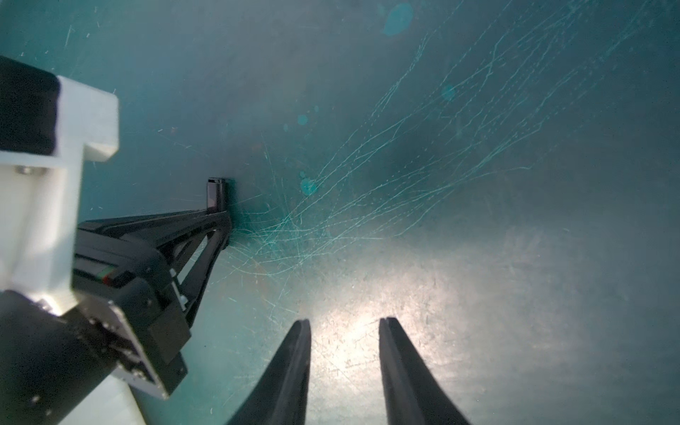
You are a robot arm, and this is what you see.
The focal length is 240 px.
estimated depth of point column 258, row 14 (m) ... 0.187
point column 366, row 389 range from camera (m) ... 0.173
depth at point column 581, row 364 (m) ... 0.130
